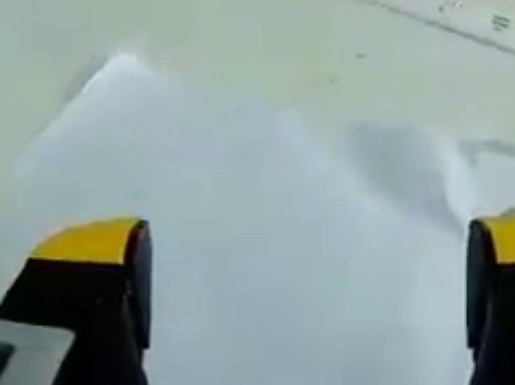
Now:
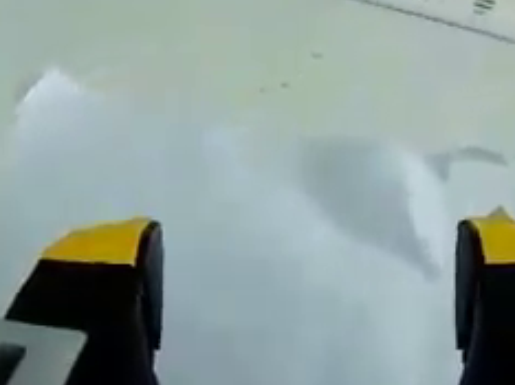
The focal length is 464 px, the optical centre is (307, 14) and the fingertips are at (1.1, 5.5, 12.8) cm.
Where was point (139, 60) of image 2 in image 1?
[200, 50]
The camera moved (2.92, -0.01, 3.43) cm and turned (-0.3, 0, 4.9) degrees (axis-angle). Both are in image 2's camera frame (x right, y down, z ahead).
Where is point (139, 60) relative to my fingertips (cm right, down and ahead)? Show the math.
Same point in image 1: (200, 50)
Lens distortion: too large to triangulate
Estimated depth ≈ 25.2 cm
Right of the camera ≈ -9.6 cm
Down from the camera ≈ 2.6 cm
From the fingertips = (right, down, depth) - fingertips = (-9.6, 2.6, 25.2) - (1.1, 5.5, 12.8) = (-10.7, -2.9, 12.4) cm
Between the fingers? no
